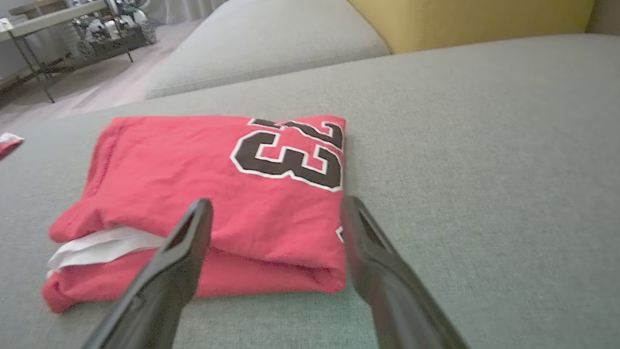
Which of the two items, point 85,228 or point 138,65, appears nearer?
point 85,228

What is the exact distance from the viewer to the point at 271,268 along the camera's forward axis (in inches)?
7.38

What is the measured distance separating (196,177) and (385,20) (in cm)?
68.1

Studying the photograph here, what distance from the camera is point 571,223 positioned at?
0.21m

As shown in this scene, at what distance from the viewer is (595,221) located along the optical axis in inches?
8.09

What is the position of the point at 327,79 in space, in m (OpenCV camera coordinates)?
(0.021, -0.121, 0.416)

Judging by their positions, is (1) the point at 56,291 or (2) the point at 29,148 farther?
(2) the point at 29,148

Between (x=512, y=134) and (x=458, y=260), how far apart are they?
13.6 centimetres

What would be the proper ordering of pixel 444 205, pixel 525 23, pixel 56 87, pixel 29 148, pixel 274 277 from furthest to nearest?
pixel 56 87
pixel 525 23
pixel 29 148
pixel 444 205
pixel 274 277

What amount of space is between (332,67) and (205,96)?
184 mm

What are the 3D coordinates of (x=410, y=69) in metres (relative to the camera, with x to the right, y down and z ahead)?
(0.121, -0.129, 0.409)

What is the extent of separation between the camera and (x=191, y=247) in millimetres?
83

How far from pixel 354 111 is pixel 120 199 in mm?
228

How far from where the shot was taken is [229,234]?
182 mm

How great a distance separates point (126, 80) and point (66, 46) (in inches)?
65.31

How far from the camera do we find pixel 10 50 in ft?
6.70

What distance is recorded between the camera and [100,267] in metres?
0.20

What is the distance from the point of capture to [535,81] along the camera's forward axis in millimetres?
344

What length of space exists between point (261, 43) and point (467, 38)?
403 millimetres

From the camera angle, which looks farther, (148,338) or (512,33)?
(512,33)

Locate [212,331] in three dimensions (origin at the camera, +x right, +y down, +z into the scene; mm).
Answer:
(-57, 93, 181)

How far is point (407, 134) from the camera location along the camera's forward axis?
28.7 centimetres

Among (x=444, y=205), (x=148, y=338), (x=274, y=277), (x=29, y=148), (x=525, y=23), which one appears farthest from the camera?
(x=525, y=23)
